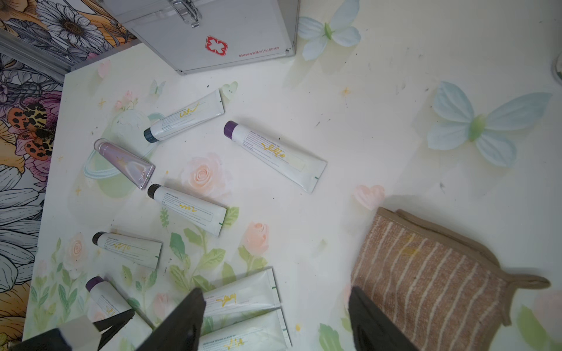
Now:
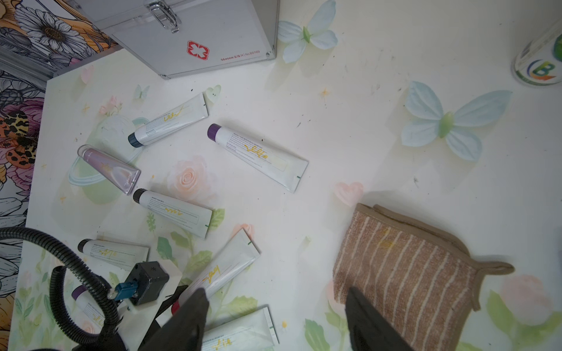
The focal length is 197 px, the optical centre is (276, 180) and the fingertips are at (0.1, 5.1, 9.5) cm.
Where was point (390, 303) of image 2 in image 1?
[411, 312]
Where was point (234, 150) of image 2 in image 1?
[251, 148]
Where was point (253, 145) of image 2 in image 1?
[270, 143]
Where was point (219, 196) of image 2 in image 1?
[234, 194]
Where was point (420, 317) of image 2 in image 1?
[443, 328]
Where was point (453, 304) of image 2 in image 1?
[480, 317]
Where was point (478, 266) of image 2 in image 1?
[510, 278]
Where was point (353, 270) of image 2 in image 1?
[372, 276]
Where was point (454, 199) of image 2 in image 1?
[483, 206]
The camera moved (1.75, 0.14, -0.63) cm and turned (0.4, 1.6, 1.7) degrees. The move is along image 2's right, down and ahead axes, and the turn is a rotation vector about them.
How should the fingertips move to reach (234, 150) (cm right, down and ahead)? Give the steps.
Same point in image 1: (251, 148)
Lens distortion: small
Corrected for the turn = (251, 148) rotated by (-0.4, -1.6, -1.7) degrees = (244, 150)
Disparity in x = 244 − 234 = 10 px
Pixels from centre = 244 − 276 = -32 px
Depth = (focal length × move right − pixels from centre × move ahead) / disparity = (197 × 1.75 − (-32) × (-0.63)) / 10 = (344.75 − 20.16) / 10 = 324.59 / 10 = 32.5 cm
Right of the camera ≈ -7.0 cm
Down from the camera ≈ -4.6 cm
From the fingertips = (right, down, depth) − fingertips = (-7.0, -4.6, 32.5) − (0.1, 5.1, 9.5) = (-7.1, -9.7, 23.0) cm
Would the fingertips close on that exact spot? no
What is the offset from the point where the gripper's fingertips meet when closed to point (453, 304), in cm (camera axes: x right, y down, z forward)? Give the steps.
Same point in image 1: (480, 317)
Lens distortion: small
Corrected for the turn = (480, 317) rotated by (-0.4, -1.6, -1.7) degrees = (474, 309)
Disparity in x = 474 − 453 = 21 px
Pixels from centre = 474 − 276 = 198 px
Depth = (focal length × move right − pixels from centre × move ahead) / disparity = (197 × 1.75 − 198 × (-0.63)) / 21 = (344.75 − (-124.74)) / 21 = 469.49 / 21 = 22.4 cm
Right of the camera ≈ 20.2 cm
Down from the camera ≈ 13.2 cm
From the fingertips = (right, down, depth) − fingertips = (20.2, 13.2, 22.4) − (0.1, 5.1, 9.5) = (20.1, 8.1, 12.9) cm
Would the fingertips close on that exact spot? no
